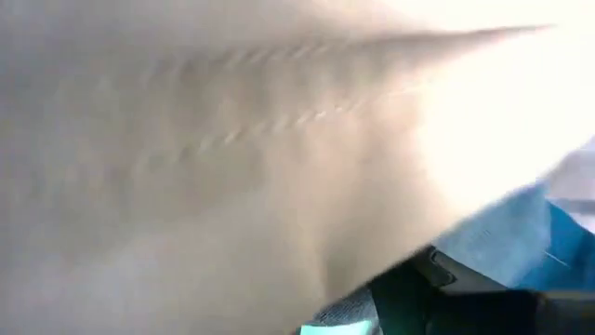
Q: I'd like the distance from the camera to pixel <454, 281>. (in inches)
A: Around 2.3 in.
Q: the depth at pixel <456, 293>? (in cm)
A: Around 5.1 cm.
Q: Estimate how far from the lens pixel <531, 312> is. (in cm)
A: Around 3.4 cm.
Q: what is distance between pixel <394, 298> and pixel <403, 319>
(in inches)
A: Around 0.2 in.
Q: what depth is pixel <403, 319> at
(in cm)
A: Around 6.9 cm.
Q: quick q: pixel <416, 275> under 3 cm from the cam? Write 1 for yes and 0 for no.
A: 0
